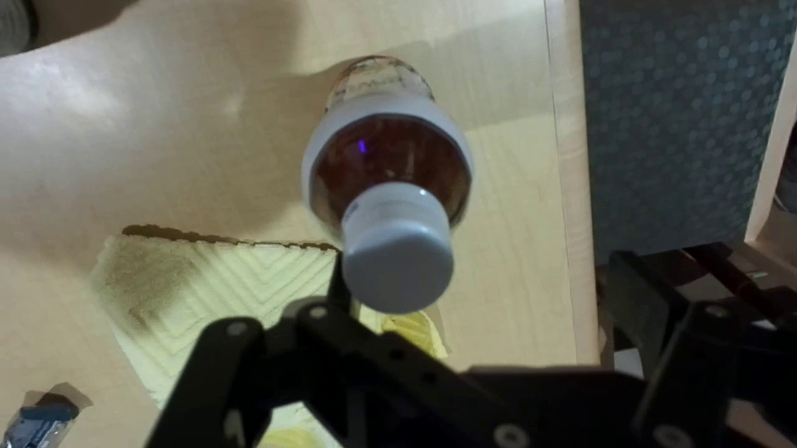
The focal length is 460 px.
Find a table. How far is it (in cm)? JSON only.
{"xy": [511, 249], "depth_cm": 36.9}
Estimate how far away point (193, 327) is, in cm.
32.8
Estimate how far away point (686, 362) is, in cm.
9.0
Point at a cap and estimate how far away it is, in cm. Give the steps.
Location: (399, 264)
Edge pixels: (394, 182), (400, 314)
Apparent span = sqrt((400 - 394)^2 + (314 - 182)^2) = 132 px
Physical span ≈ 4.1 cm
Distance from the camera = focal length * physical span / apparent span = 460 * 4.1 / 132 = 14.3 cm
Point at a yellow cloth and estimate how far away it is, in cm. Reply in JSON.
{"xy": [211, 292], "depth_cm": 33.6}
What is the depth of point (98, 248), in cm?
35.1
